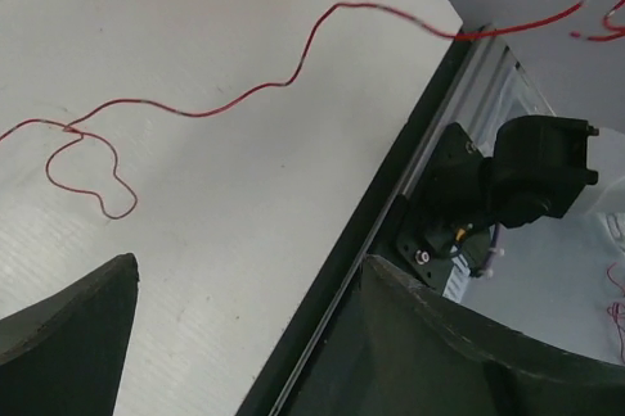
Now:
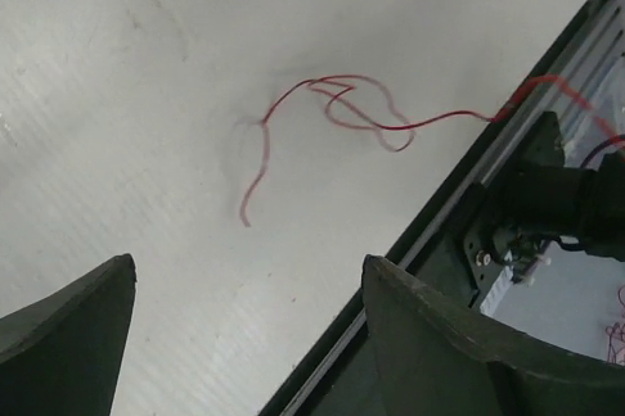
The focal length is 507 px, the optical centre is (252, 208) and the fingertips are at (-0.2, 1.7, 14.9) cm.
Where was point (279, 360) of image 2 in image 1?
[238, 373]
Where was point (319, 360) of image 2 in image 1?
[290, 368]
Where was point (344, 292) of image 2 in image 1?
[285, 307]
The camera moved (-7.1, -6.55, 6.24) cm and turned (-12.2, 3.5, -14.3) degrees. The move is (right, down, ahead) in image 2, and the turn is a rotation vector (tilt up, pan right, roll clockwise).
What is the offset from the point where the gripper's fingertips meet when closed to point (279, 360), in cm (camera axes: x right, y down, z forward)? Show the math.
Same point in image 1: (238, 373)
Lens distortion: small
Without the rotation = (238, 373) rotated by (12.2, -3.5, 14.3) degrees = (183, 249)
Disparity in y = 249 - 360 = -111 px
Pixels from centre = 249 - 208 = 41 px
Depth = (focal length * move down - pixels from centre * move ahead) / disparity = (507 * (-6.55) - 41 * 6.24) / (-111) = (-3320.85 - 255.84) / (-111) = -3576.69 / (-111) = 32.2 cm
Right of the camera = (x - centre x) * depth / focal length = (279 - 252) * 32.2 / 507 = 1.7 cm
Down from the camera = (y - centre y) * depth / focal length = (360 - 208) * 32.2 / 507 = 9.7 cm
From the fingertips = (right, down, depth) - fingertips = (1.7, 9.7, 32.2) - (-0.2, 1.7, 14.9) = (1.9, 8.0, 17.3) cm
Between the fingers? no
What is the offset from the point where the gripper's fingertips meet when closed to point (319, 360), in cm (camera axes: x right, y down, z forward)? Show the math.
Same point in image 1: (290, 368)
Lens distortion: small
Without the rotation = (290, 368) rotated by (12.2, -3.5, 14.3) degrees = (232, 257)
Disparity in y = 257 - 360 = -103 px
Pixels from centre = 257 - 208 = 49 px
Depth = (focal length * move down - pixels from centre * move ahead) / disparity = (507 * (-6.55) - 49 * 6.24) / (-103) = (-3320.85 - 305.76) / (-103) = -3626.61 / (-103) = 35.2 cm
Right of the camera = (x - centre x) * depth / focal length = (319 - 252) * 35.2 / 507 = 4.7 cm
Down from the camera = (y - centre y) * depth / focal length = (360 - 208) * 35.2 / 507 = 10.6 cm
From the fingertips = (right, down, depth) - fingertips = (4.7, 10.6, 35.2) - (-0.2, 1.7, 14.9) = (4.9, 8.9, 20.3) cm
Between the fingers? no
